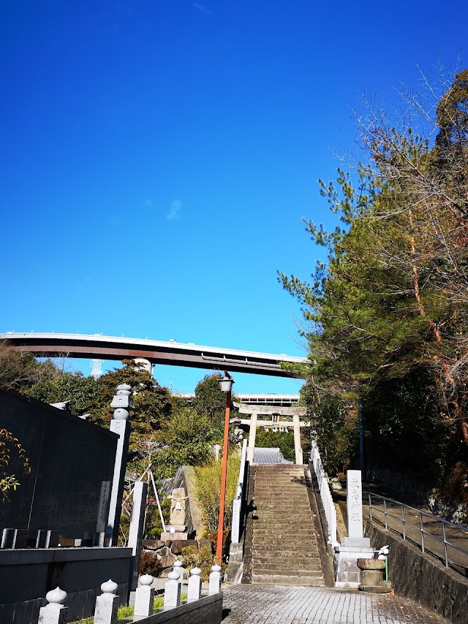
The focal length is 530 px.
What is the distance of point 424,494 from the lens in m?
17.0

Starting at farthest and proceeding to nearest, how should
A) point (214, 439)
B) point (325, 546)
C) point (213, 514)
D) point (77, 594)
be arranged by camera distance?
1. point (214, 439)
2. point (213, 514)
3. point (325, 546)
4. point (77, 594)

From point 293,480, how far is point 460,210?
571 inches

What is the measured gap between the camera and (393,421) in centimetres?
1847

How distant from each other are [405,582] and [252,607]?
137 inches

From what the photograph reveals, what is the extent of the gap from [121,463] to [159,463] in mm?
16117

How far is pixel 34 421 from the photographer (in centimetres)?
550

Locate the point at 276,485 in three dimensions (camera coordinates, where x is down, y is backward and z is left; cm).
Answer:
(667, -2002, -162)

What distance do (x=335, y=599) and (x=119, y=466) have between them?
5.89m

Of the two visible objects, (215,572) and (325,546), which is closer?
(215,572)

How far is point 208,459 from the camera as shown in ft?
75.5

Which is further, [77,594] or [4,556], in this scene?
[77,594]

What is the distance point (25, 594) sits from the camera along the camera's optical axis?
4561 millimetres

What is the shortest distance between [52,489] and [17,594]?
4.69 feet

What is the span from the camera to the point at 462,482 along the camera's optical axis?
45.1 feet

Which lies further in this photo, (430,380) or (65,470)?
(430,380)

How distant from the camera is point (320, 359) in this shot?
669 inches

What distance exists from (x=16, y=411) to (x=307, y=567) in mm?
10777

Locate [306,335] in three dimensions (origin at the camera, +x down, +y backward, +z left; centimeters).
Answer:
(80, -1795, -249)

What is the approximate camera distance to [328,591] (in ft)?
37.8

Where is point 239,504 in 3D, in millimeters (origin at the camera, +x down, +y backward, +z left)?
(5760, -15602, -167)

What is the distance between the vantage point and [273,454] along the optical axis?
38.5 m

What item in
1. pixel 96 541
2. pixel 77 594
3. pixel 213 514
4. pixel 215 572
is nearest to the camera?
pixel 77 594
